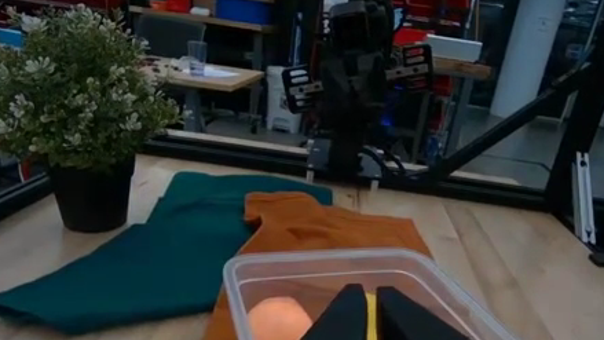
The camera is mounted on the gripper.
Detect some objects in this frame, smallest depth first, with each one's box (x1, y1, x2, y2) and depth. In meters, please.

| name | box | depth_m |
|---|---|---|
| clear drinking glass | [187, 41, 208, 76] | 2.514 |
| black office chair | [135, 14, 206, 110] | 3.396 |

